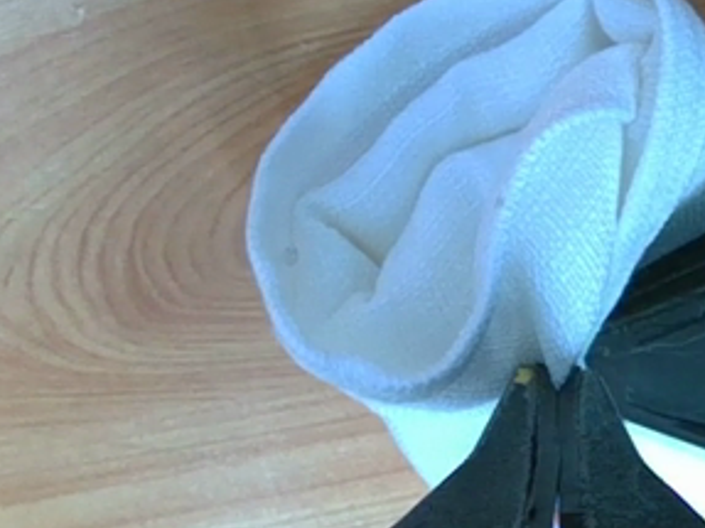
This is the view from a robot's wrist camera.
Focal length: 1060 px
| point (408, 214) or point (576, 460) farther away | point (408, 214) |
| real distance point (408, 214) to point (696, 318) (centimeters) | 4.1 |
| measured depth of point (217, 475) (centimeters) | 18.7 |
